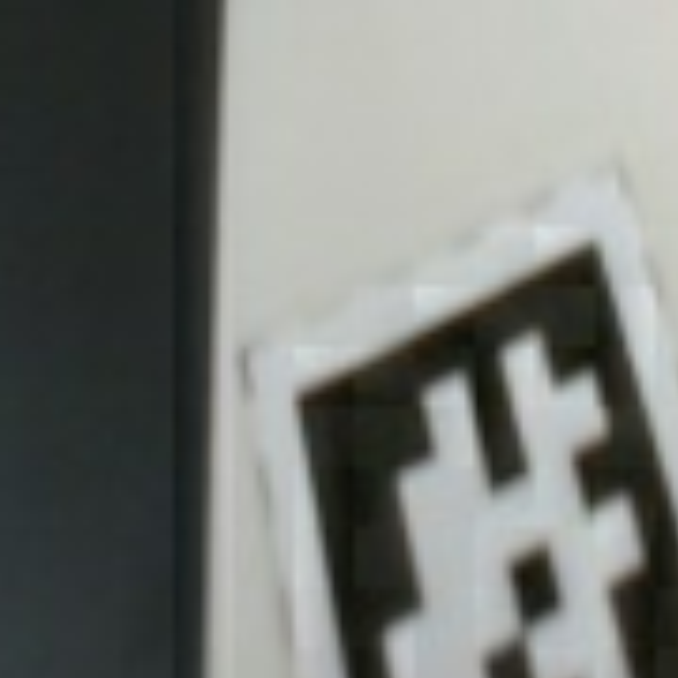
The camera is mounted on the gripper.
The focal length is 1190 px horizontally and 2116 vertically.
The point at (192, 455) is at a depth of 172 mm.
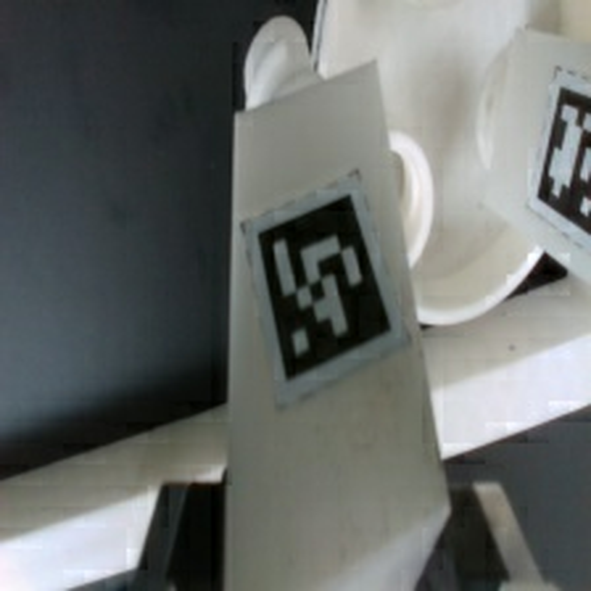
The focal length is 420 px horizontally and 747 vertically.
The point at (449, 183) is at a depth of 173 mm.
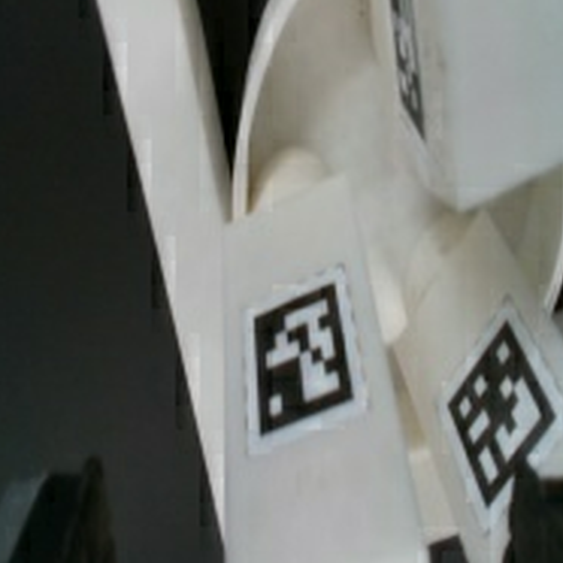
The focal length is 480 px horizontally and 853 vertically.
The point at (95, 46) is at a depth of 155 mm.
